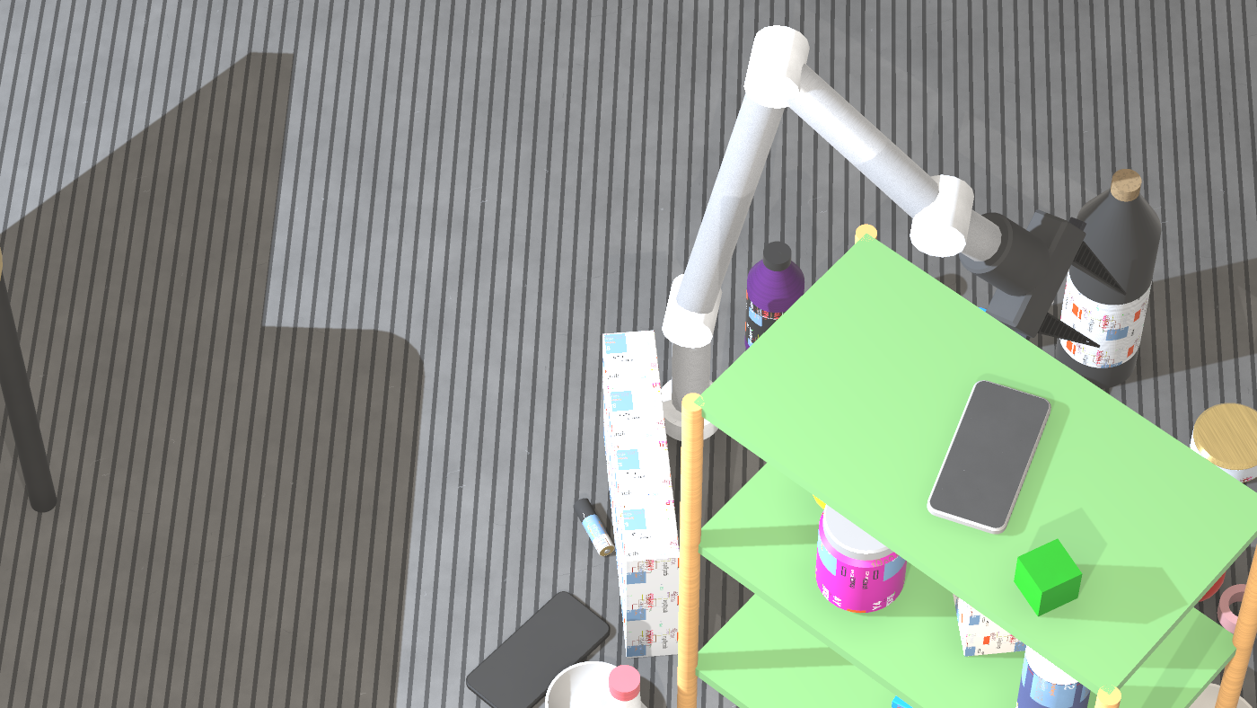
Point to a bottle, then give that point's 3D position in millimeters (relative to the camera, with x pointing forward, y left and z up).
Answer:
[771, 289], at (3910, -151, 68)

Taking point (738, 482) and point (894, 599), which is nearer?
point (894, 599)

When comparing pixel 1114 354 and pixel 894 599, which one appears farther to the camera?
pixel 1114 354

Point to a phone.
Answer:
(538, 653)

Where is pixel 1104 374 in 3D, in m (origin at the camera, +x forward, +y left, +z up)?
(3.967, -0.510, -0.022)

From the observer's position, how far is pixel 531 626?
12.509 feet

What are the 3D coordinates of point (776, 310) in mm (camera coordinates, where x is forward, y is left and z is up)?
(3927, -157, 46)

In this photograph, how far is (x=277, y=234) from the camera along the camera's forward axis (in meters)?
4.113

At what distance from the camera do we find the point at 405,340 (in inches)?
158.63

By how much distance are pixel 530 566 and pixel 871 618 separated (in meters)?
0.649

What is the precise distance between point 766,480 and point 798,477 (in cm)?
26.0

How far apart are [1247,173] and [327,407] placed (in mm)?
1066

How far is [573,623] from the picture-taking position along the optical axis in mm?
3815

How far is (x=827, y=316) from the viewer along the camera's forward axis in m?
3.218

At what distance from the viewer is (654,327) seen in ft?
13.250

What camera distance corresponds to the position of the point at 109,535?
12.753 ft

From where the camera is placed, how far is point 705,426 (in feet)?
12.892

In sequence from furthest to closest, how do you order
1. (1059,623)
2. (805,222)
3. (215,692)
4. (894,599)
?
(805,222), (215,692), (894,599), (1059,623)

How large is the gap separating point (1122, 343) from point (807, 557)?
719 mm
